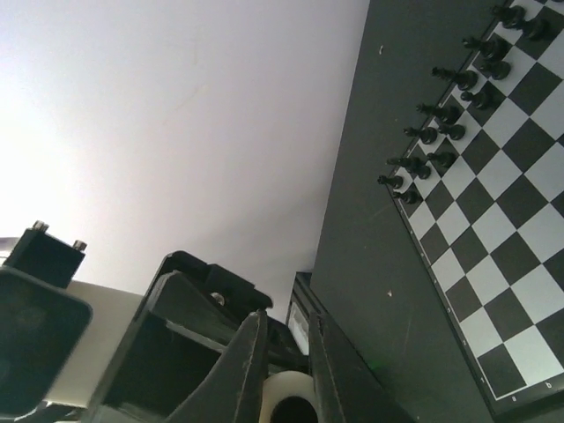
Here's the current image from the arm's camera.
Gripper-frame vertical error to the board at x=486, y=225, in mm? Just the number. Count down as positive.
68

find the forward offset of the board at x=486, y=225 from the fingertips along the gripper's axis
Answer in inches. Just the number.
7.6

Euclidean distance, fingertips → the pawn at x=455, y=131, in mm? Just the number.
315

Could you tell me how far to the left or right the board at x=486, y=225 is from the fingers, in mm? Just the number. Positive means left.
-174

